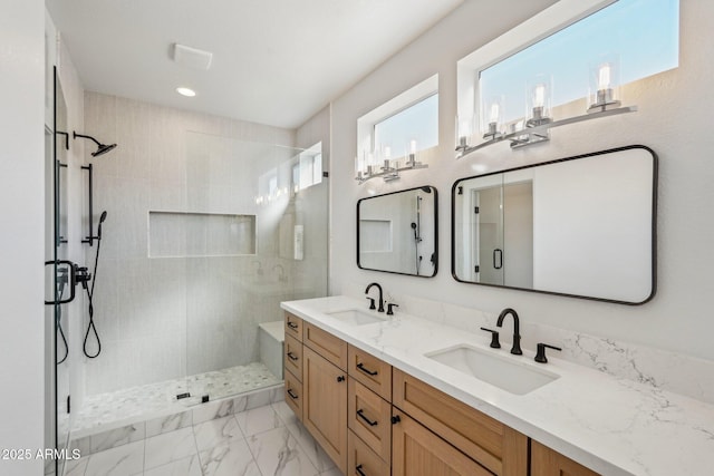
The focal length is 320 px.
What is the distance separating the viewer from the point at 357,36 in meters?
2.01

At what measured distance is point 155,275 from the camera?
2.96m

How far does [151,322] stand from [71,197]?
1284mm

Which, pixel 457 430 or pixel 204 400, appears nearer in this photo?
pixel 457 430

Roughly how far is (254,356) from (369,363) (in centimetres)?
200

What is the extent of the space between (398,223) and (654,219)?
1.35 m

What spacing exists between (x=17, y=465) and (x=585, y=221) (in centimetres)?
185

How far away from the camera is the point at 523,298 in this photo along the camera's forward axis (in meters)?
1.45

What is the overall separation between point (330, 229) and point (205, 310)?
4.46 feet

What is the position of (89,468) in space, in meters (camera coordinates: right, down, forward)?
(-1.65, 1.42, 1.96)

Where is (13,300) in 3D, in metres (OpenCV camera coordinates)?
(-0.76, 0.14, 0.70)

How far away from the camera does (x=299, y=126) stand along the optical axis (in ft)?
11.7

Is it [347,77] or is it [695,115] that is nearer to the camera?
[695,115]

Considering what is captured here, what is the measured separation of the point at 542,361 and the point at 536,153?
35.1 inches

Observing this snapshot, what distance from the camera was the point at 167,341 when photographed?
299 centimetres

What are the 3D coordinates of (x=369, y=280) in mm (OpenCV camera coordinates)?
(100, 330, 2473)

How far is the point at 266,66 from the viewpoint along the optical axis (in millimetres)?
2346

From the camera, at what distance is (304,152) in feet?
10.3

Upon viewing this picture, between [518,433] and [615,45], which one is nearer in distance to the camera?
[518,433]

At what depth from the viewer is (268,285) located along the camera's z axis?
2980 mm

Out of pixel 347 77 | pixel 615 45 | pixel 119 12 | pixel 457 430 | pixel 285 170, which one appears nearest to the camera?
pixel 457 430

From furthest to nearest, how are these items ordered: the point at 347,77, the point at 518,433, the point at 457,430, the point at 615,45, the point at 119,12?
the point at 347,77
the point at 119,12
the point at 615,45
the point at 457,430
the point at 518,433

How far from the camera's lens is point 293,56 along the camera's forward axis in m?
2.22
